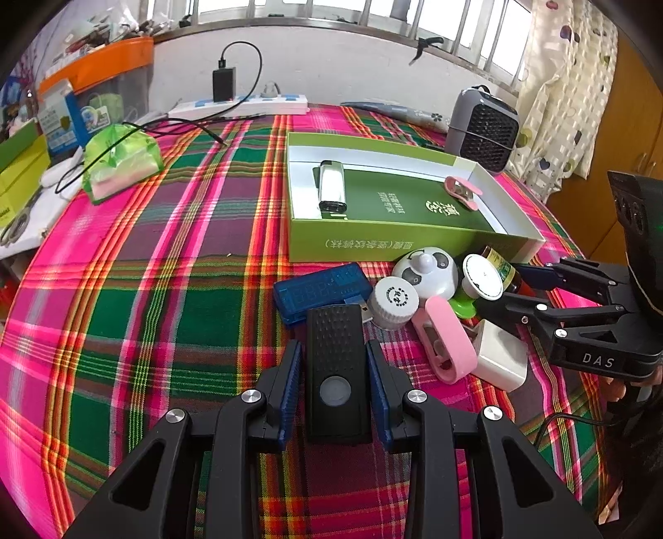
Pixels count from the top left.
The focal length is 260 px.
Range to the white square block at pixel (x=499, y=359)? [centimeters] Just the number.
11.8
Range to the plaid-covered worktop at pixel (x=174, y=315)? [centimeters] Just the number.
12.7
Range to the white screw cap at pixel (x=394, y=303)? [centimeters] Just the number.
13.3
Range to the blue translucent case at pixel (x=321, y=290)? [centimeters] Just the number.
13.5
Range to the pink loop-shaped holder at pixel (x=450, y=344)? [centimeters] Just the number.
11.7
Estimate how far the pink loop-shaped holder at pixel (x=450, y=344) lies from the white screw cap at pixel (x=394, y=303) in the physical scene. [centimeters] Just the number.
3.7
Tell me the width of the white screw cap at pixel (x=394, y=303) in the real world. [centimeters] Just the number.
2.6
